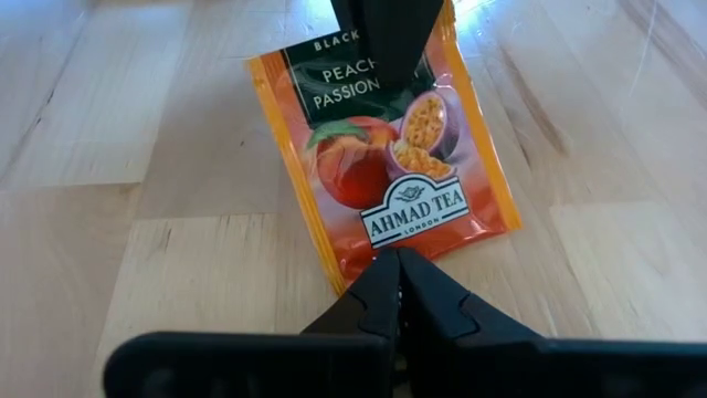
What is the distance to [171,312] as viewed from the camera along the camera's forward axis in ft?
0.293

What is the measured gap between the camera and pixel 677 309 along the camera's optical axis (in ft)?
0.330

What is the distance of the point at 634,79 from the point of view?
15.2 cm

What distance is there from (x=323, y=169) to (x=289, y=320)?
0.041 m

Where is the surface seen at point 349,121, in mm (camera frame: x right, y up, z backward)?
(-2, 23, -101)

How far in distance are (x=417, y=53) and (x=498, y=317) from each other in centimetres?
7.1

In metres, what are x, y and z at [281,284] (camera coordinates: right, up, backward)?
(-0.020, -0.022, -0.095)

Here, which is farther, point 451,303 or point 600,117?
point 600,117

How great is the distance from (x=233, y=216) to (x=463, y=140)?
7.0 cm

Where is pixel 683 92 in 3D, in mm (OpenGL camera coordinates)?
(138, 47, -149)

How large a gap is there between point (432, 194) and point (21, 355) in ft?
0.358

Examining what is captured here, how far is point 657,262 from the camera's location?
108 millimetres

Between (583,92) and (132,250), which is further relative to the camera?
(583,92)

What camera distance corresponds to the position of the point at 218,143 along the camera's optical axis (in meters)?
0.117

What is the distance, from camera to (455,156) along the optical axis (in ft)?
0.336

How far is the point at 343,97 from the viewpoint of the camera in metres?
0.101

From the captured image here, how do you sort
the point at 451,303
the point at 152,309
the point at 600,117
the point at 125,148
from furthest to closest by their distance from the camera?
the point at 600,117
the point at 125,148
the point at 152,309
the point at 451,303

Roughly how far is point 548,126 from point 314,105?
0.301 feet

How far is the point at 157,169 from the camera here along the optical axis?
110 millimetres

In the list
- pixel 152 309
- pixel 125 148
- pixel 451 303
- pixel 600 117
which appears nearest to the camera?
pixel 451 303

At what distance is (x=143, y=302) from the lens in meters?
0.091

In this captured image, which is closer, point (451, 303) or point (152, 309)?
point (451, 303)

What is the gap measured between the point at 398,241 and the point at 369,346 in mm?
66
